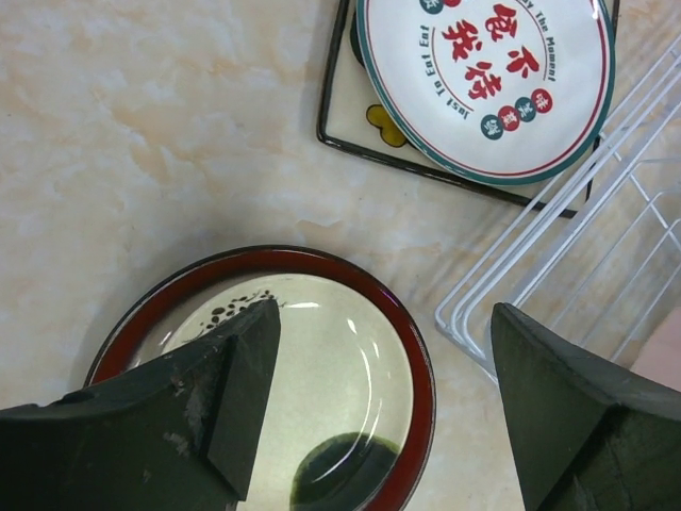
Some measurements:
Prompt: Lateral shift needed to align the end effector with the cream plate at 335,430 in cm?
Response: 2.9 centimetres left

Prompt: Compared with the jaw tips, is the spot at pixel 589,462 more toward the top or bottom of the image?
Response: bottom

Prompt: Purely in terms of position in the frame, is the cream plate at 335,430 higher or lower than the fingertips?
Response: lower

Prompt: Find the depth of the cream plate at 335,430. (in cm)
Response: about 28.3 centimetres

